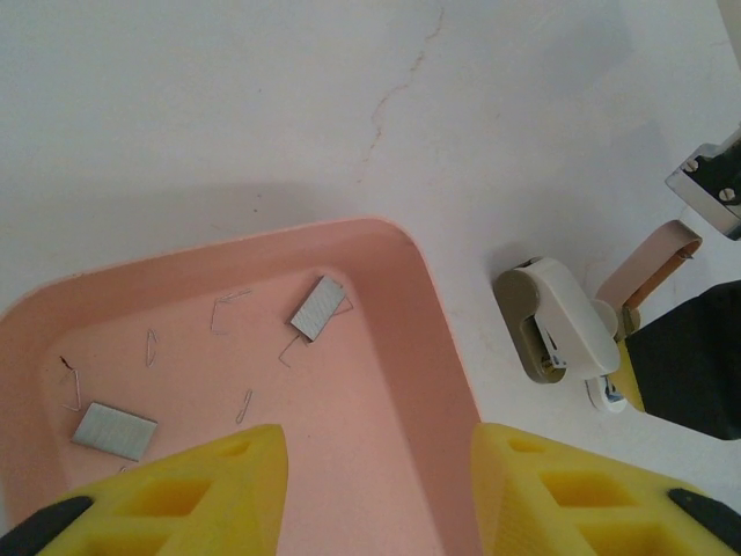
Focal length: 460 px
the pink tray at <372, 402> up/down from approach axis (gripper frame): 6 centimetres down
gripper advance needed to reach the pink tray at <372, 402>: 8 centimetres
